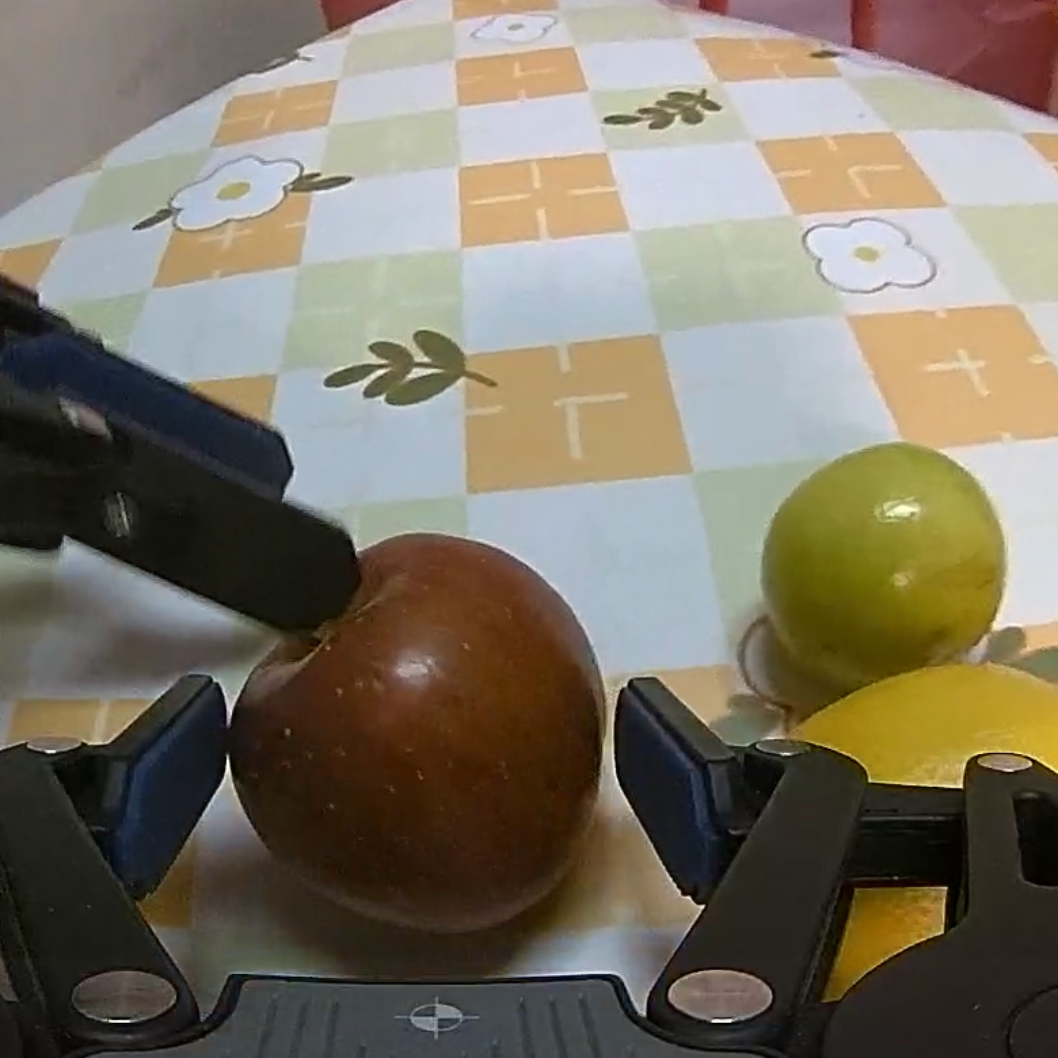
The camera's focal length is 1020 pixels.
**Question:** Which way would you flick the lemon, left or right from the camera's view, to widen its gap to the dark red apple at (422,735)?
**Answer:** right

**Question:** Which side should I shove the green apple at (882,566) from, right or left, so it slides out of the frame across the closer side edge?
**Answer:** left

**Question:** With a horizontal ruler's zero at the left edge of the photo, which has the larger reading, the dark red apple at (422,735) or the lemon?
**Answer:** the lemon

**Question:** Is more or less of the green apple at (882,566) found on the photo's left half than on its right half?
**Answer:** less

